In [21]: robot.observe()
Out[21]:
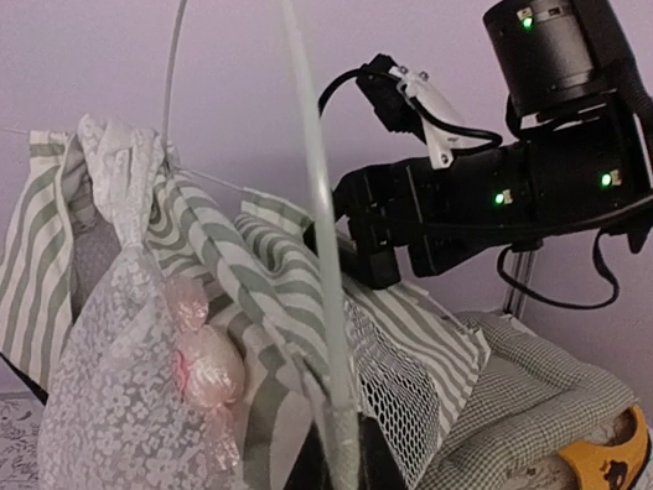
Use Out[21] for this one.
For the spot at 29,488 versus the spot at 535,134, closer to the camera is the spot at 535,134.
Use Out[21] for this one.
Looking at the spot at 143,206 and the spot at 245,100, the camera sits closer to the spot at 143,206.
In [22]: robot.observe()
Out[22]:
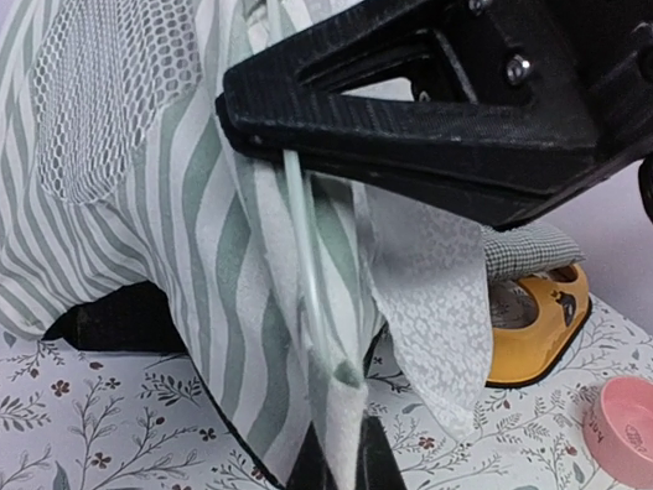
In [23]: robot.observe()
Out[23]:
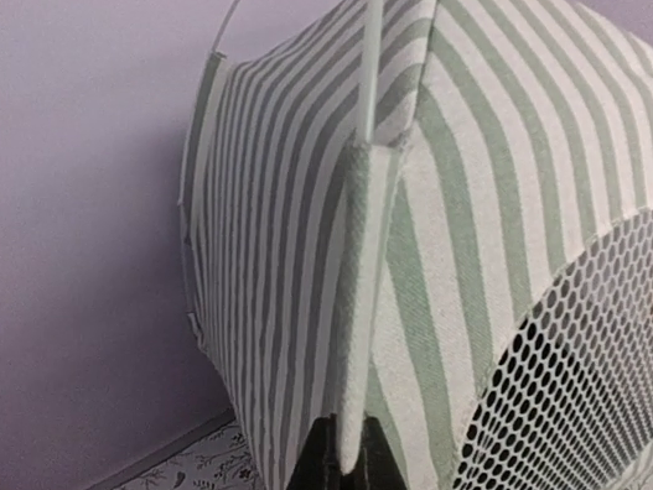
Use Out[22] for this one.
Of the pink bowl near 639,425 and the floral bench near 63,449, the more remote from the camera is the pink bowl.
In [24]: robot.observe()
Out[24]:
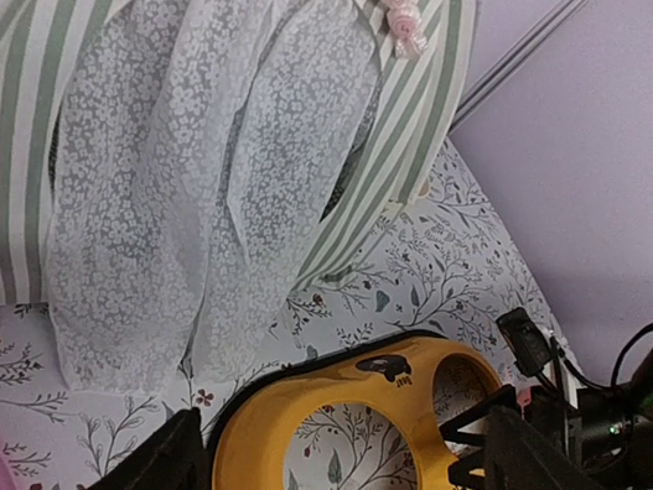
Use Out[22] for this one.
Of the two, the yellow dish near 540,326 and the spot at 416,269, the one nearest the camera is the spot at 416,269.
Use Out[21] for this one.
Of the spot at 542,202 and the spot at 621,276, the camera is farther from the spot at 621,276.
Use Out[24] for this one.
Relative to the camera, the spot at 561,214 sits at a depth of 0.757 m.
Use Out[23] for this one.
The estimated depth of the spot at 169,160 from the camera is 0.424 m.
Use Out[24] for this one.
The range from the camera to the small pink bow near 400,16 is 0.217 m.
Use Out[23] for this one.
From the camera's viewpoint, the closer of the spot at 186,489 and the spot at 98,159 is the spot at 98,159.
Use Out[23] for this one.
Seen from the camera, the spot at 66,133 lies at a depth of 0.346 m.
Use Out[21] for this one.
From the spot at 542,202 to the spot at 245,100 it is 0.423 m.
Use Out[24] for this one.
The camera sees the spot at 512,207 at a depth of 0.839 m.
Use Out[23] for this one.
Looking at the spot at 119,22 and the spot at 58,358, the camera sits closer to the spot at 119,22.
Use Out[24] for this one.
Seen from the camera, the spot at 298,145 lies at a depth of 0.268 m.
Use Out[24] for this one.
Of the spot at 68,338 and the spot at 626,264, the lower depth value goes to the spot at 68,338.
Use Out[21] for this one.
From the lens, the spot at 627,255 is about 0.564 m away.
